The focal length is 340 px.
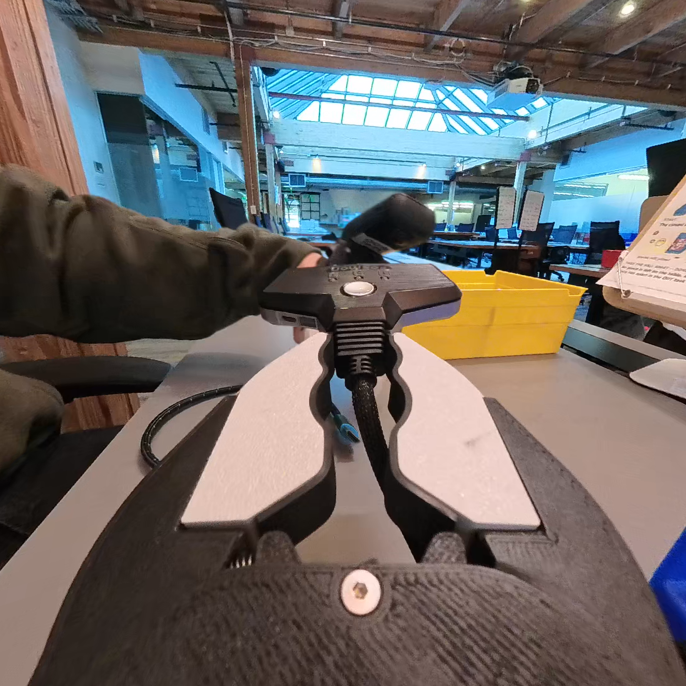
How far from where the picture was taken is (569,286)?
49.2 centimetres

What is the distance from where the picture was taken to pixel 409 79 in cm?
487.0

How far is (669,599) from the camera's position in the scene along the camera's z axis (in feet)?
0.365

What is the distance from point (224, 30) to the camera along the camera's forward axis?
442.0 cm

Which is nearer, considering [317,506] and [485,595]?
[485,595]

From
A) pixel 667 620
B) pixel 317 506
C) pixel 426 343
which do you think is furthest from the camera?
pixel 426 343

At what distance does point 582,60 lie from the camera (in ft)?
15.950

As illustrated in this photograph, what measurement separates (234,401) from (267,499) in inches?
1.33

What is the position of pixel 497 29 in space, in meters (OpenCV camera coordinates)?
(2.104, -4.221, 4.628)

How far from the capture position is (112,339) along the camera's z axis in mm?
371

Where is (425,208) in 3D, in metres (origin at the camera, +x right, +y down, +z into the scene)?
(0.065, -0.103, 0.262)

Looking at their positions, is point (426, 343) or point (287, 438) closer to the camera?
point (287, 438)

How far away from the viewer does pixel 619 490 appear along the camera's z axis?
229mm

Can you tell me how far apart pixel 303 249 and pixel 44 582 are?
30.2 cm

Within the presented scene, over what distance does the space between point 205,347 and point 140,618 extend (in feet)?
1.600

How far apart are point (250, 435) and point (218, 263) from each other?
30.3 cm

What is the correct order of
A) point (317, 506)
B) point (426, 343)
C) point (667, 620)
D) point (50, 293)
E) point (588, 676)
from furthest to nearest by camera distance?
point (426, 343)
point (50, 293)
point (667, 620)
point (317, 506)
point (588, 676)

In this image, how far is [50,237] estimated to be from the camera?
0.318 m

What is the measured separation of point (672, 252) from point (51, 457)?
27.14 inches

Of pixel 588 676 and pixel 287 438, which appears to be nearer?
pixel 588 676

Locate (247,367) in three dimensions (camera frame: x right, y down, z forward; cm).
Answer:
(-12.1, 3.3, 43.7)

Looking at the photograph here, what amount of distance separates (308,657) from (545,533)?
0.148ft

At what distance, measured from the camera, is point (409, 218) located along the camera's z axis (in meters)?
0.259
